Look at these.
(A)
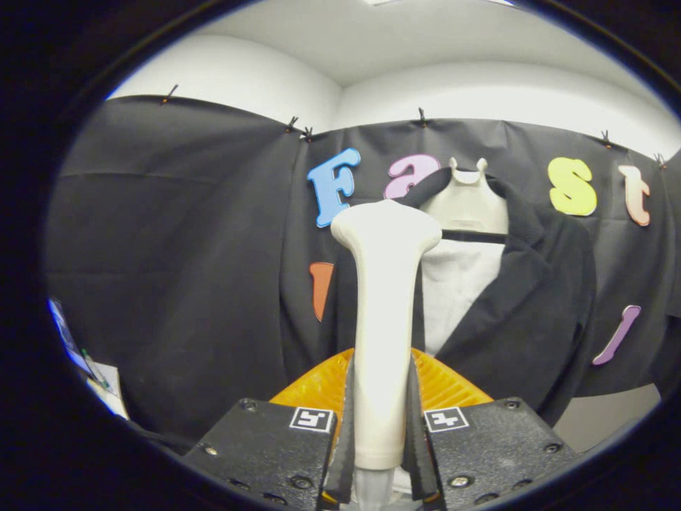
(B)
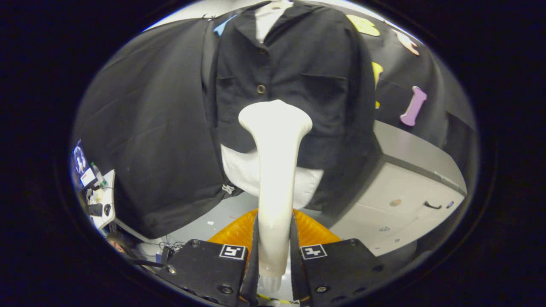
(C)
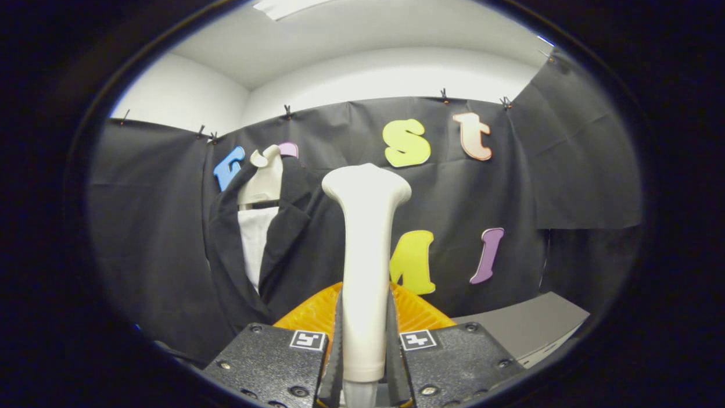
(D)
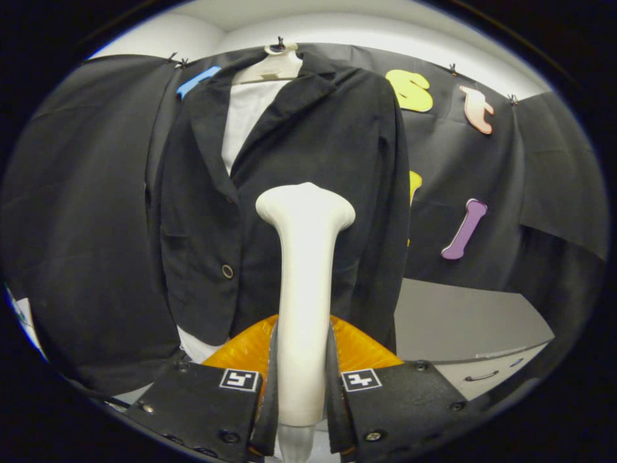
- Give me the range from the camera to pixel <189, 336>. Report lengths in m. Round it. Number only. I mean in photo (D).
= 0.33
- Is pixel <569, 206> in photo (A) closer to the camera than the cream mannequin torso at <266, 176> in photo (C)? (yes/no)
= No.
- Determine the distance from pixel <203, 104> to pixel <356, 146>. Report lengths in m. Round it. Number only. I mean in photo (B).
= 1.00
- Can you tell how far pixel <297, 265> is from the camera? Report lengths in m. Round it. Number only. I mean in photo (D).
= 0.13
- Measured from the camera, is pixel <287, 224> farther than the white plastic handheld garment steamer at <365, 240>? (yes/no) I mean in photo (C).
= Yes.
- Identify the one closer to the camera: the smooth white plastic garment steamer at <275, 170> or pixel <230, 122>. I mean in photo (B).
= smooth white plastic garment steamer at <275, 170>
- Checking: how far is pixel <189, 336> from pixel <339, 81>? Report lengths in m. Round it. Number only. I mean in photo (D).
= 0.60
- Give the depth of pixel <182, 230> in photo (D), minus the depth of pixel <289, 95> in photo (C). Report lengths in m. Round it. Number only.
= -1.02
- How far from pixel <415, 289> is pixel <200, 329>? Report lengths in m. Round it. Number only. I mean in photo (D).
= 0.47
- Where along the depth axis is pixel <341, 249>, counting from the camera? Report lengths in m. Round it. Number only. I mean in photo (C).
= 0.28
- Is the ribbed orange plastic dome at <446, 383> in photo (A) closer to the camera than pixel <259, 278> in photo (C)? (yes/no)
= Yes.
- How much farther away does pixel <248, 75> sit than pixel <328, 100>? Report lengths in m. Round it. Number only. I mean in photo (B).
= 0.04
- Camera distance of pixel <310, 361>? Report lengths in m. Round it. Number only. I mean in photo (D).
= 0.09
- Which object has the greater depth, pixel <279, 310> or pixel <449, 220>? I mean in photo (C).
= pixel <449, 220>
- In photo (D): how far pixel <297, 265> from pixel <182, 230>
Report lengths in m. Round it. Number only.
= 0.26
